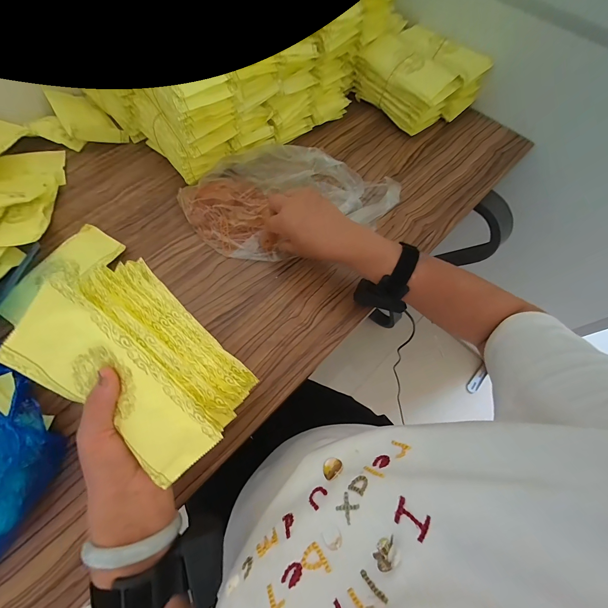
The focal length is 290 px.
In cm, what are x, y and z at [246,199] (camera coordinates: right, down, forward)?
(-9.4, -17.0, 47.3)

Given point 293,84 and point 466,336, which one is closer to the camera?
point 466,336

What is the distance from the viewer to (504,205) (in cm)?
55.2

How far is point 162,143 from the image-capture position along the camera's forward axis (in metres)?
0.476

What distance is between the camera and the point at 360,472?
24.3 cm

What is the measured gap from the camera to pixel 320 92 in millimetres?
524

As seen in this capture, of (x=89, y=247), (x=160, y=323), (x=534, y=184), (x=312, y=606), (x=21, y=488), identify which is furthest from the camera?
(x=534, y=184)

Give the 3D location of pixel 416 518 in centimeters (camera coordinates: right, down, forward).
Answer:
(7.6, 14.4, 19.5)

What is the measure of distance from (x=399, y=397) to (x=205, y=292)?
0.520m

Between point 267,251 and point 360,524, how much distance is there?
1.172ft

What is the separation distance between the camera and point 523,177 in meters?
0.532

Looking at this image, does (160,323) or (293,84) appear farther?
(293,84)

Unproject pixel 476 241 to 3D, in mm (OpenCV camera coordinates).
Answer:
(354, -127, 594)

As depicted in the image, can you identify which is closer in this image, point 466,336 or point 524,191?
point 466,336

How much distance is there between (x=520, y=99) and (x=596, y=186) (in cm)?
29.8

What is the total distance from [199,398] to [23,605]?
30.9 centimetres

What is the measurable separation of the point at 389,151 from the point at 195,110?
1.145 ft

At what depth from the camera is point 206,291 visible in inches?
16.87

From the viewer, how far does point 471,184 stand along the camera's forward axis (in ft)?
1.695

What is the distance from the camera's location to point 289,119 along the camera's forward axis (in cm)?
51.8

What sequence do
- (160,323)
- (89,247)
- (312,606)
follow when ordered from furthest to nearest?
(89,247), (160,323), (312,606)

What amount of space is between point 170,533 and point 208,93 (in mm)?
499

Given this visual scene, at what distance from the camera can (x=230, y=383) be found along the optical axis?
26.2cm
